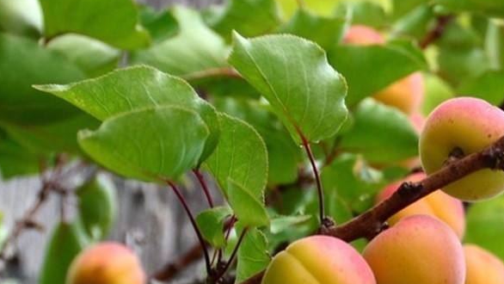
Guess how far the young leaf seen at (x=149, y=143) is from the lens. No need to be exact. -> 23 inches
